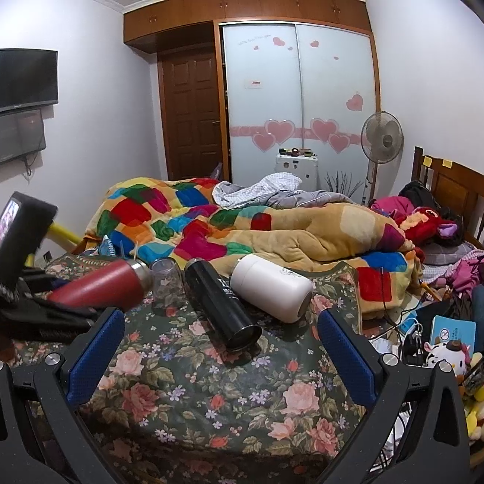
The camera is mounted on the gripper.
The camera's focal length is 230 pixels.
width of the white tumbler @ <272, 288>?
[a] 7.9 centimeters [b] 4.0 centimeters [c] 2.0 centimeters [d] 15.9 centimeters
a

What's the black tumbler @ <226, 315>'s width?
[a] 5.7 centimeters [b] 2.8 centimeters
a

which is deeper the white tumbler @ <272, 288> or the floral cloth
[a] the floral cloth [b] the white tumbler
b

